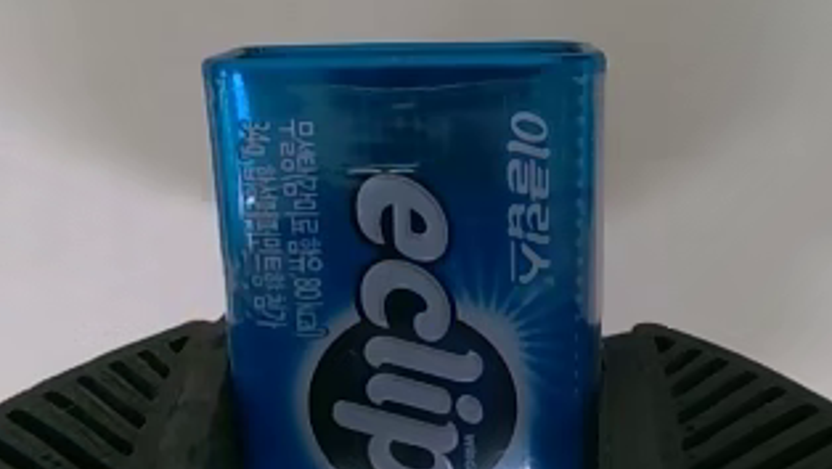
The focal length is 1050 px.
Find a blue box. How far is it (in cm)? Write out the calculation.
Position in the image: (406, 186)
Endpoints: (234, 389), (594, 389)
Apparent size = 594 − 234 = 360 px
True size ≈ 3.6 cm
Distance from the camera = focal length × true size ÷ apparent size = 1050 × 3.6 ÷ 360 = 10.5 cm
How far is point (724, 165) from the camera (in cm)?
16.8
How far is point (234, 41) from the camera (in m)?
0.161
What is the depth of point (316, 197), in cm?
9.9
